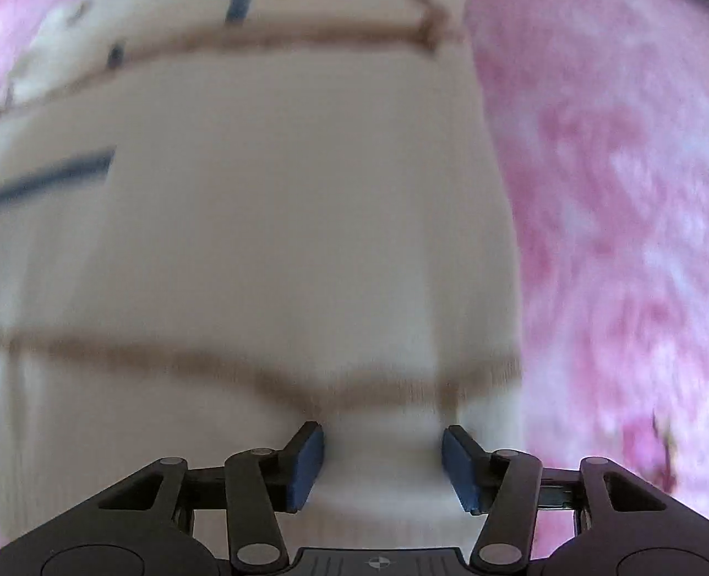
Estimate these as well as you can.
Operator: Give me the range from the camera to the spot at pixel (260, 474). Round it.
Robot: 3 in.
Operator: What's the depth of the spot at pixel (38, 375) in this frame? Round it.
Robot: 6 in.
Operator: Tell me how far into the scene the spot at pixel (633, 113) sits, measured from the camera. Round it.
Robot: 9 in.
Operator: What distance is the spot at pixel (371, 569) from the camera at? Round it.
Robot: 2 in.
